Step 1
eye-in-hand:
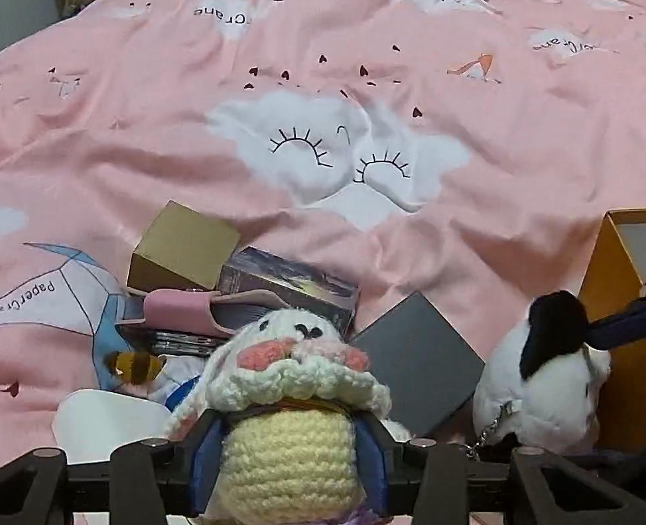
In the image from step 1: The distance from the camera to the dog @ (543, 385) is 229 millimeters.
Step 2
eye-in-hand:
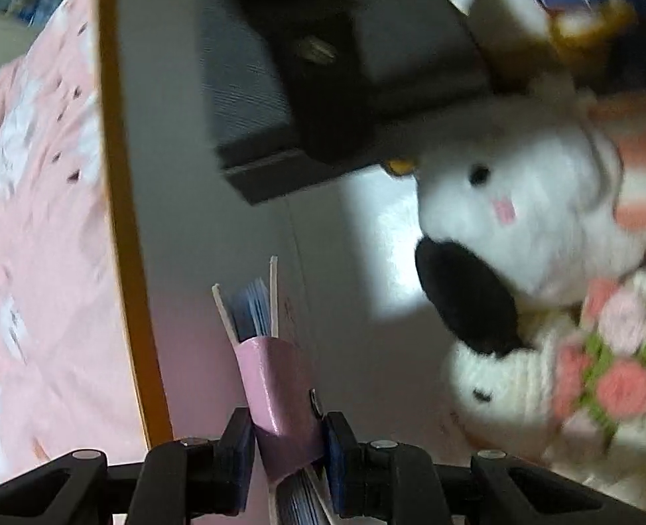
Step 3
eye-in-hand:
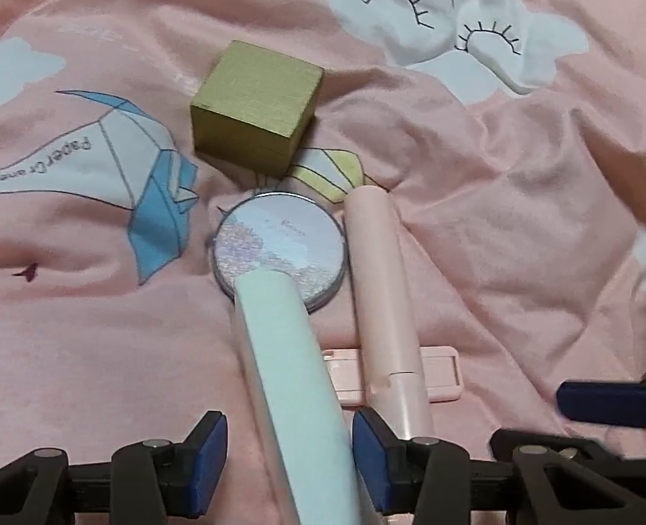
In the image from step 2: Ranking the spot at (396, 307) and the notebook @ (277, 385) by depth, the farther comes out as the spot at (396, 307).
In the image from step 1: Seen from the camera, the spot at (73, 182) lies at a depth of 386 millimeters.
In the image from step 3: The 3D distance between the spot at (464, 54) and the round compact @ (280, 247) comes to 229 millimeters.
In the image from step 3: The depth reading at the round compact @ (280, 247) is 268 millimeters.
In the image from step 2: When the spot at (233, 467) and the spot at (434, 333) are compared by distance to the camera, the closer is the spot at (233, 467).
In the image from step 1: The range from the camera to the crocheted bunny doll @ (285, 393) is 133 millimeters.
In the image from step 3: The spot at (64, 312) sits 178 millimeters from the camera.
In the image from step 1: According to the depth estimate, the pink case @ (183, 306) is 255 millimeters from the camera.
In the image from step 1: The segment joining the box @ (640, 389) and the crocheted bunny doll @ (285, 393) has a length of 219 millimeters.
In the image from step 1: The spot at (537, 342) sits 239 millimeters from the camera.
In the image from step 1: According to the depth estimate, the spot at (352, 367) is 144 millimeters from the camera.
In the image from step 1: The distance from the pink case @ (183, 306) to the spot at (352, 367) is 138 millimeters.
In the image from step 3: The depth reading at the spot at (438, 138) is 294 millimeters.
